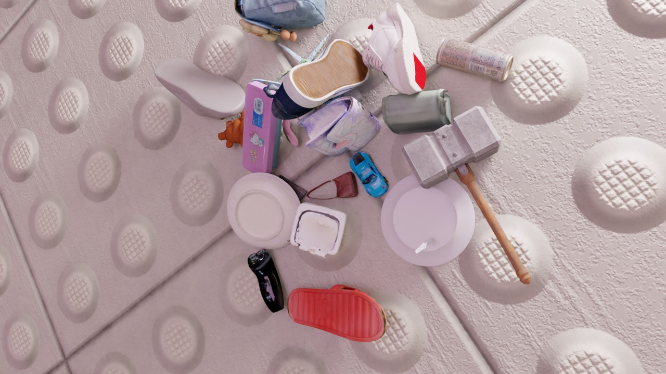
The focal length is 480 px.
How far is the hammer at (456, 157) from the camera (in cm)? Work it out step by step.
Opposite edges: (440, 128), (528, 283)
Physical span across the view ≈ 32.7 cm
Span in the image = √((528 − 440)² + (283 − 128)²) = 178 px
Distance from the camera = focal length × physical span ÷ span in the image = 480 × 32.7 ÷ 178 = 88.2 cm
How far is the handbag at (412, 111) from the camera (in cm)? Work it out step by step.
Opposite edges: (382, 116), (451, 108)
Physical span across the view ≈ 13.3 cm
Span in the image = √((451 − 382)² + (116 − 108)²) = 69 px
Distance from the camera = focal length × physical span ÷ span in the image = 480 × 13.3 ÷ 69 = 92.5 cm
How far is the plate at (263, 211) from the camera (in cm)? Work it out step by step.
Opposite edges: (263, 172), (263, 248)
Physical span across the view ≈ 16.8 cm
Span in the image = 248 − 172 = 76 px
Distance from the camera = focal length × physical span ÷ span in the image = 480 × 16.8 ÷ 76 = 106.1 cm
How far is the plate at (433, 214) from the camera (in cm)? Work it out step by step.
Opposite edges: (380, 220), (475, 220)
Physical span across the view ≈ 18.8 cm
Span in the image = 475 − 380 = 95 px
Distance from the camera = focal length × physical span ÷ span in the image = 480 × 18.8 ÷ 95 = 95.0 cm
